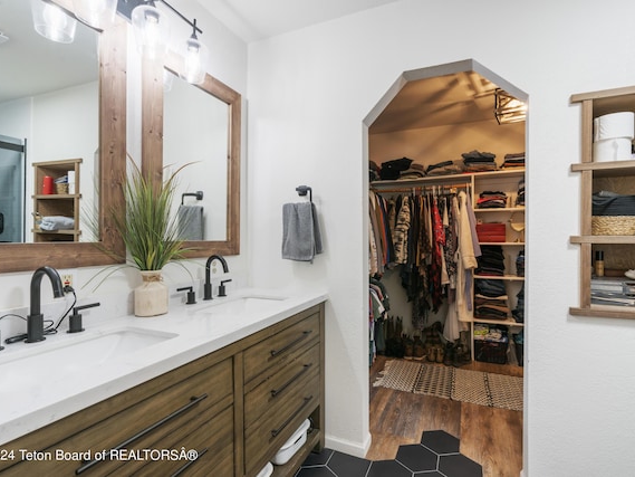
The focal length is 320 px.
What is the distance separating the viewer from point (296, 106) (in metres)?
2.02

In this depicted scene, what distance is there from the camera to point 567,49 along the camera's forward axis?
1.43 m

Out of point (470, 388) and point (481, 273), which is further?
point (481, 273)

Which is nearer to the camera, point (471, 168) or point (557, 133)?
point (557, 133)

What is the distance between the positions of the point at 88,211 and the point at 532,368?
82.5 inches

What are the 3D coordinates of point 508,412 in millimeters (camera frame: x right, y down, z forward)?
(1342, 1222, 2209)

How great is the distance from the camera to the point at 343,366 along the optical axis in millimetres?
1905

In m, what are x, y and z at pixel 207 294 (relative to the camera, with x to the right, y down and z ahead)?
(-0.59, 0.30, 1.76)

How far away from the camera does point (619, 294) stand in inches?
55.0

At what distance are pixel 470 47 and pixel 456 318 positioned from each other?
246 centimetres

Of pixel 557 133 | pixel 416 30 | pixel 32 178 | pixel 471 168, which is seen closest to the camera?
pixel 32 178

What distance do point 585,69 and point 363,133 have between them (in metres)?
1.05

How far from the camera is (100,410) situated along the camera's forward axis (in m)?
0.77

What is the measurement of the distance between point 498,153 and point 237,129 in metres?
2.75

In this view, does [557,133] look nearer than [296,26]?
Yes

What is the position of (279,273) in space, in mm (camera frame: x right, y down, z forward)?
(-239, 222, 2079)

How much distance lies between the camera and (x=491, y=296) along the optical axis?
3115mm

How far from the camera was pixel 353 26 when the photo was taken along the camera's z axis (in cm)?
187

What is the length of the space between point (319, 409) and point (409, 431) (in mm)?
643

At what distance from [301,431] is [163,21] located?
205 cm

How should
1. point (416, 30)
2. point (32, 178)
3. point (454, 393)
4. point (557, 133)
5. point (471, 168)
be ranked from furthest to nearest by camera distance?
point (471, 168) > point (454, 393) > point (416, 30) > point (557, 133) > point (32, 178)

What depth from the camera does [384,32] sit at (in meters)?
1.79

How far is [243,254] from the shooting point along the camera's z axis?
215 cm
